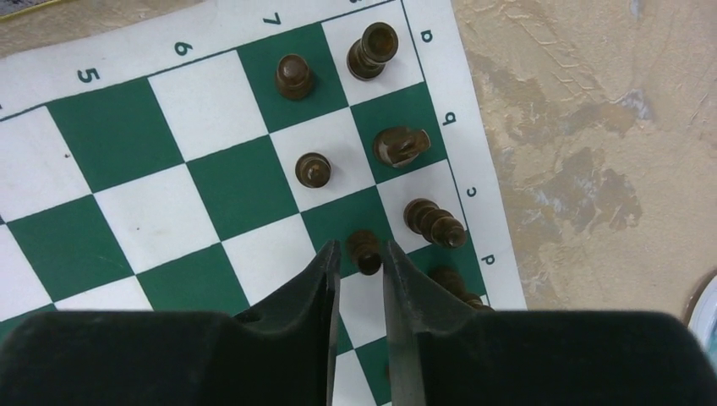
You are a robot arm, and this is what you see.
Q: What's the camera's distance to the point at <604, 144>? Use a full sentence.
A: The point at <604, 144> appears at a camera distance of 0.190 m.
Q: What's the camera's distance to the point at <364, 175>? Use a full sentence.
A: The point at <364, 175> appears at a camera distance of 0.169 m.
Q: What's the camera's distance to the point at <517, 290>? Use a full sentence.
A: The point at <517, 290> appears at a camera distance of 0.194 m.
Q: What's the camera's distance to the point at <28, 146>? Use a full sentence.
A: The point at <28, 146> appears at a camera distance of 0.142 m.
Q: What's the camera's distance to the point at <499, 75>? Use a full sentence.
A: The point at <499, 75> appears at a camera distance of 0.174 m.
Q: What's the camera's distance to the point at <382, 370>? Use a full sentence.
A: The point at <382, 370> appears at a camera distance of 0.188 m.
